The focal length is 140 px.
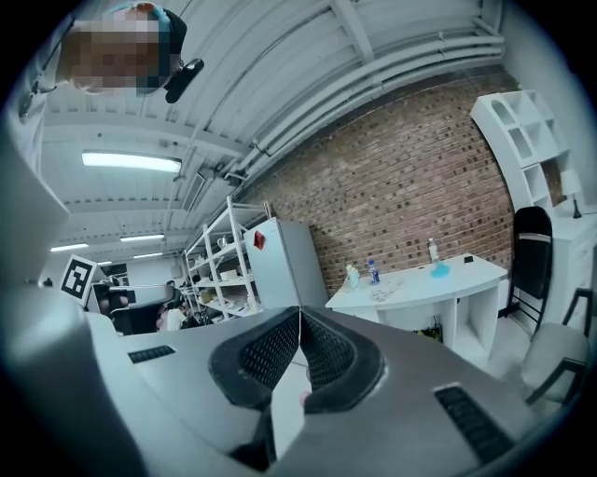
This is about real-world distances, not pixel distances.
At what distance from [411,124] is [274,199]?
1.859 m

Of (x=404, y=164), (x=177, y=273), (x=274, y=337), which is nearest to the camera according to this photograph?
(x=274, y=337)

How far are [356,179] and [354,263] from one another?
0.861 m

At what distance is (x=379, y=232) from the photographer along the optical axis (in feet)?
4.086

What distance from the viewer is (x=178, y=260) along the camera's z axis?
4.689m

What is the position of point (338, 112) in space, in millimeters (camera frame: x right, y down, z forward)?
(407, -1326, 1188)

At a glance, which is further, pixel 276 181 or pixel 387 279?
pixel 276 181

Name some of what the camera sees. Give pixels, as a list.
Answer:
- black chair (532, 249)
- white desk (438, 283)

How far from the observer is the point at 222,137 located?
152.0 cm

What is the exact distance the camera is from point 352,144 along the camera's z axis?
1.294 metres

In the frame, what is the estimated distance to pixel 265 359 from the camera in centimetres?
6.4

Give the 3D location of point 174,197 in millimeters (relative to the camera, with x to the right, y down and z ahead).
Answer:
(-2583, -830, 2320)

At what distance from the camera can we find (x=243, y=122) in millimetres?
1437

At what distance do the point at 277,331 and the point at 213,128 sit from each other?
85.64 inches

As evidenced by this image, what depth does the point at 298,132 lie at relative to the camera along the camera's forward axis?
1413 millimetres

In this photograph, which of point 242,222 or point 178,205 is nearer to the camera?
point 242,222

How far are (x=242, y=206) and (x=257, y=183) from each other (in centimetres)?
72.8

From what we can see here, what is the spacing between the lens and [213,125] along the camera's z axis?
1.303 meters
